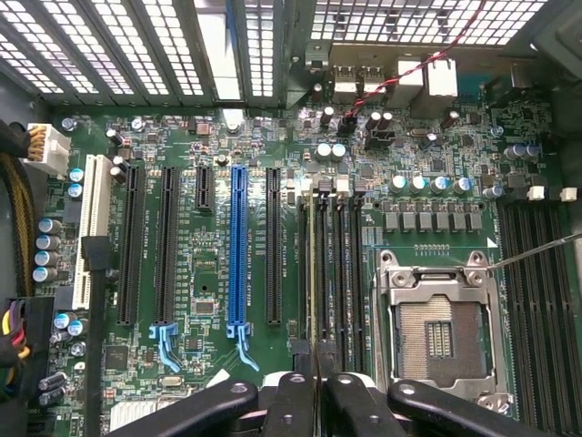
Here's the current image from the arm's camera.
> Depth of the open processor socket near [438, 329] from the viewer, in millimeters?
Depth: 205 mm.
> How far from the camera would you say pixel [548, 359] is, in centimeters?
It's roughly 20.6 cm from the lens.
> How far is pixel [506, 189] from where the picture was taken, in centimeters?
It's roughly 22.4 cm from the lens.
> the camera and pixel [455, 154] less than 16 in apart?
Yes.
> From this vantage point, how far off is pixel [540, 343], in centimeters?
I'd say 20.7 cm.
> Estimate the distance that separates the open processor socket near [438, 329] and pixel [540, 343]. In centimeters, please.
Roughly 6.2 cm in a straight line.
